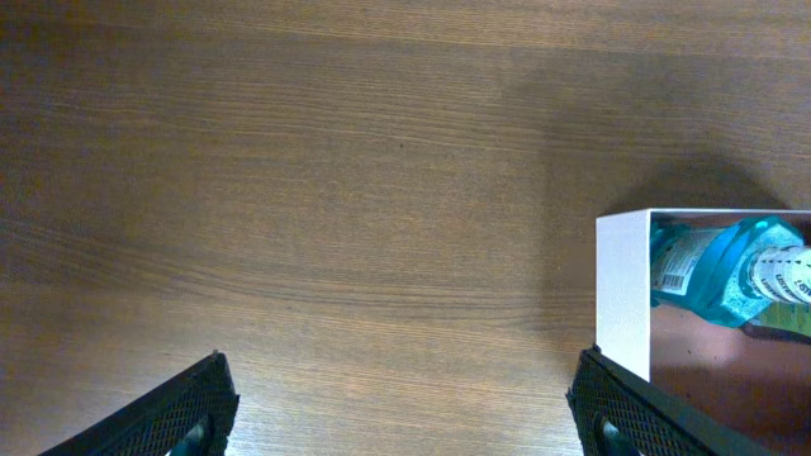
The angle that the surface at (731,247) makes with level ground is 78 deg.
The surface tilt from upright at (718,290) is 1 deg.
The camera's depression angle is 85 deg.
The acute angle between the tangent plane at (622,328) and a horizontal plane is 89 deg.
